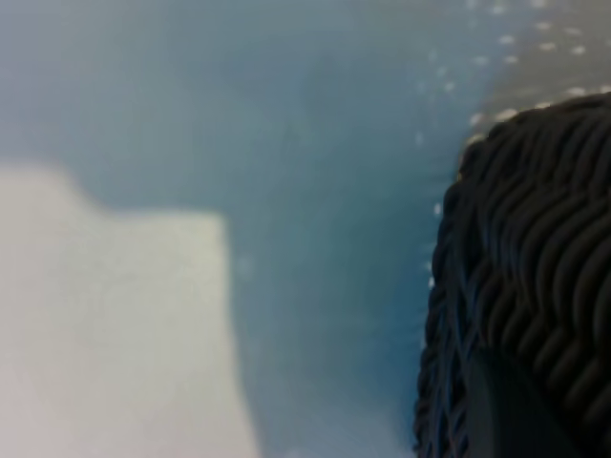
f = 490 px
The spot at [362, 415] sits 17.0 cm from the camera.
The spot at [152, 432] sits 14.6 cm from the camera.
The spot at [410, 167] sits 13.8 cm from the camera.
